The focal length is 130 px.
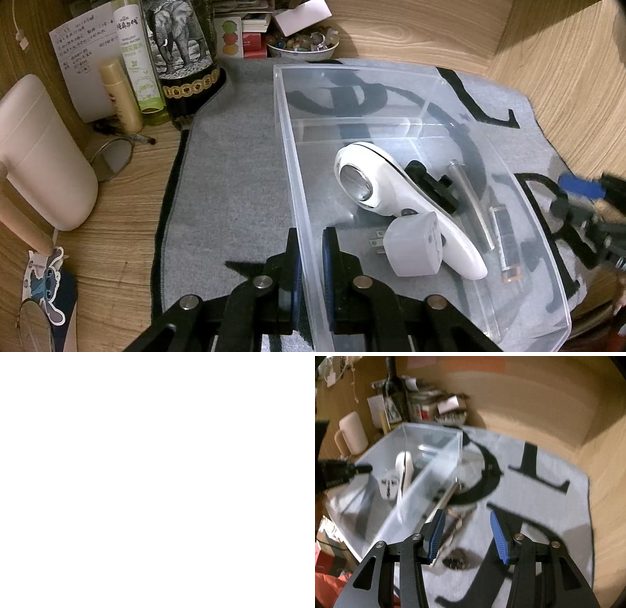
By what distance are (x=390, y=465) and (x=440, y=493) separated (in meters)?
0.155

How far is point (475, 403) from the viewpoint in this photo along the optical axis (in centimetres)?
37.0

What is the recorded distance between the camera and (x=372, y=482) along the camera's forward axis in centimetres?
22.7

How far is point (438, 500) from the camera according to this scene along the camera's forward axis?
0.707 ft

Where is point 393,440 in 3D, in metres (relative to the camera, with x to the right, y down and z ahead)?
(-0.179, -0.099, 0.244)

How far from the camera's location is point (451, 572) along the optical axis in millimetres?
141

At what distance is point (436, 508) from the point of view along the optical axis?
0.195m

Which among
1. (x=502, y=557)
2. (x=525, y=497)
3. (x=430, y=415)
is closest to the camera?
(x=502, y=557)

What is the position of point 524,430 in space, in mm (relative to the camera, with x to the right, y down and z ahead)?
(182, -176, 373)

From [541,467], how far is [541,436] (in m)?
0.148

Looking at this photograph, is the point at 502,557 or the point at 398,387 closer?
the point at 502,557

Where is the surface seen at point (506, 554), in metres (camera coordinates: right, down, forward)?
(0.022, 0.043, 0.063)

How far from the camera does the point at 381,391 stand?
30.3 centimetres

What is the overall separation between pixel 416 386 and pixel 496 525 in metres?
0.412

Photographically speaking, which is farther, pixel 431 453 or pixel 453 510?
pixel 431 453

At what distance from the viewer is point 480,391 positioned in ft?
1.089

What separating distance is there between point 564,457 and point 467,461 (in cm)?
36.5

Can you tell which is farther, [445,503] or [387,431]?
[387,431]

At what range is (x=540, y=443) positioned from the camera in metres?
0.378

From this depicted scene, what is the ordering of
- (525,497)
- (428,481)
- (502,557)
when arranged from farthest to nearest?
1. (525,497)
2. (428,481)
3. (502,557)

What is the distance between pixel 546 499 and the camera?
0.748ft

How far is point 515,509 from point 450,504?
0.116 metres
